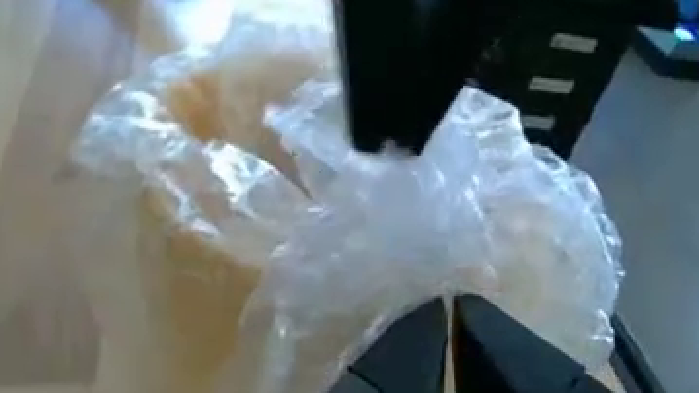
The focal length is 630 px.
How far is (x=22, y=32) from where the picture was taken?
0.344 meters

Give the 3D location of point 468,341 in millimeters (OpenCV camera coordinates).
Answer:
(17, 20, 86)

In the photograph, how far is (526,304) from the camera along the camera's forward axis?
11.7 cm

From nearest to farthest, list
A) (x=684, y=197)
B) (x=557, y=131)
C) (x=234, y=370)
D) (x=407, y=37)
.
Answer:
1. (x=407, y=37)
2. (x=234, y=370)
3. (x=557, y=131)
4. (x=684, y=197)

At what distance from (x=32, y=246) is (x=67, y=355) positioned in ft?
0.172

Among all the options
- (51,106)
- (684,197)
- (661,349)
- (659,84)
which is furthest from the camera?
(659,84)

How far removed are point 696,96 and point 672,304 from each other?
1.314m

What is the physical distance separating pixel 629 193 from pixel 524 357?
1.796 meters

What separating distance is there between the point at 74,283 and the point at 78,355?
31 millimetres

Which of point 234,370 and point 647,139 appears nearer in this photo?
point 234,370

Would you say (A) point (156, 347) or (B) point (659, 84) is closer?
(A) point (156, 347)

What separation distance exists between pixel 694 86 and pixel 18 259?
2709mm

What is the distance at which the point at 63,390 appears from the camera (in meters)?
0.191

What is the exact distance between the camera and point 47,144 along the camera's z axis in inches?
10.99

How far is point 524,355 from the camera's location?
77 mm

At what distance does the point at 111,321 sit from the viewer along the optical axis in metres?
0.214

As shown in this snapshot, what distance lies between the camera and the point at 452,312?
0.317 ft

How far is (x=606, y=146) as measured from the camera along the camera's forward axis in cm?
189.5

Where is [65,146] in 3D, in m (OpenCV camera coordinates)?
(-0.122, -0.021, 0.280)

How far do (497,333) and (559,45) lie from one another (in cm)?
53.2

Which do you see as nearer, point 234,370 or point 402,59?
point 402,59

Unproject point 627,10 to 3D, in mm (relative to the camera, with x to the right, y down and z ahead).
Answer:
(252, -168, 557)

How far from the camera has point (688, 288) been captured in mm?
1427
